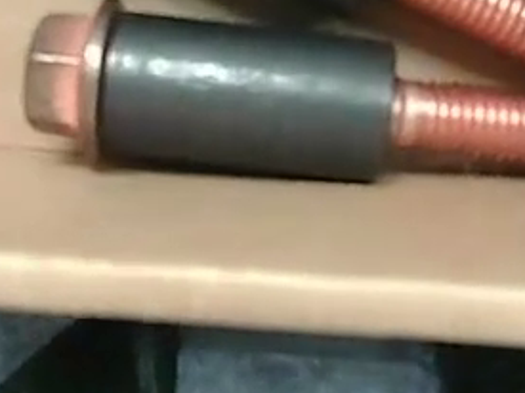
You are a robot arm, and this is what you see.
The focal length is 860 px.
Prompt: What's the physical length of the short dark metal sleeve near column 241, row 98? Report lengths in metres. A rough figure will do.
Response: 0.03

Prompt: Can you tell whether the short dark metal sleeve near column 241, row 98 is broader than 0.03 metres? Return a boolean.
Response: False

